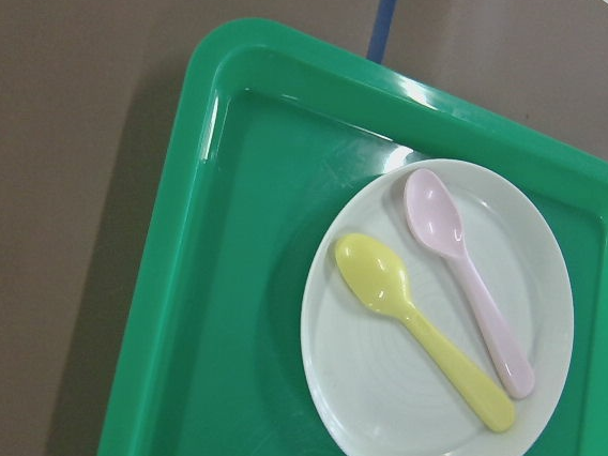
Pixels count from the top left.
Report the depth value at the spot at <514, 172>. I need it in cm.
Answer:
31.4 cm
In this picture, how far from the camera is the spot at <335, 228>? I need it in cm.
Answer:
26.7 cm
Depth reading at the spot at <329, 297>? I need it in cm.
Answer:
27.0 cm
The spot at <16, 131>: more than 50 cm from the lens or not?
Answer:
no
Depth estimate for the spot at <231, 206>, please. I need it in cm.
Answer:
25.6 cm
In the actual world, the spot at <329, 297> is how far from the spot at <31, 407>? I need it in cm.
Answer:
15.0 cm
